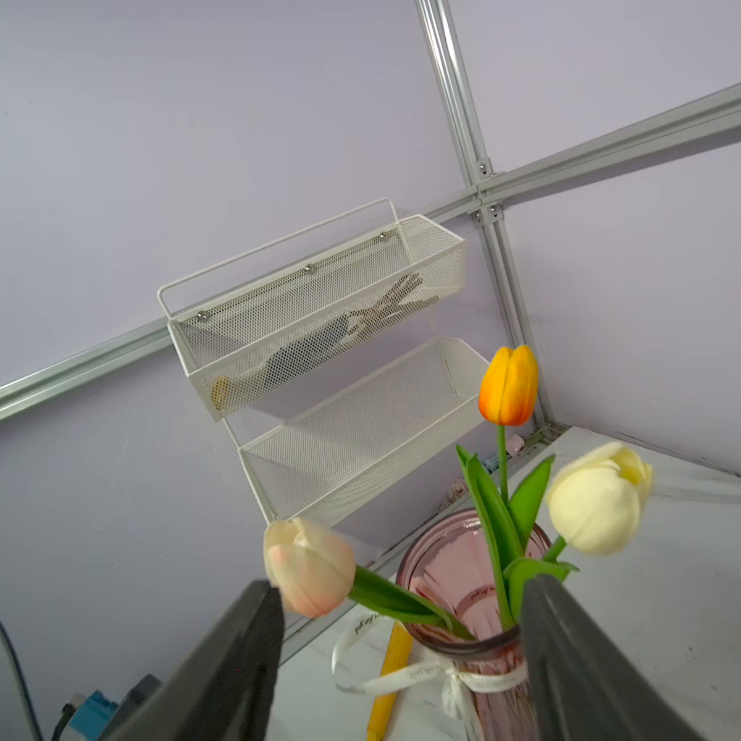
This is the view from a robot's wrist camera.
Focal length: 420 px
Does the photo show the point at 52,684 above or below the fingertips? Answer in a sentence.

In the photo, the point at 52,684 is below the fingertips.

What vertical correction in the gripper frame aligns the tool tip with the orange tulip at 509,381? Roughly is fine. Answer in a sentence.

Shift 25 mm down.

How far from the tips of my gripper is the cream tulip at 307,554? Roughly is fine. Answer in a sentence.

It measures 102 mm.

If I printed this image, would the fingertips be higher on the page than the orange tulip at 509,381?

No.

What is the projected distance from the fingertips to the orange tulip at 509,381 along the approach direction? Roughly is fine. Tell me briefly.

142 mm forward.

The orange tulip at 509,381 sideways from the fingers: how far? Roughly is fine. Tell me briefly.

Maybe 61 mm right.

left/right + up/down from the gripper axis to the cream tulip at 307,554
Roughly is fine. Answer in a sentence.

The gripper should go 41 mm left and 65 mm down.

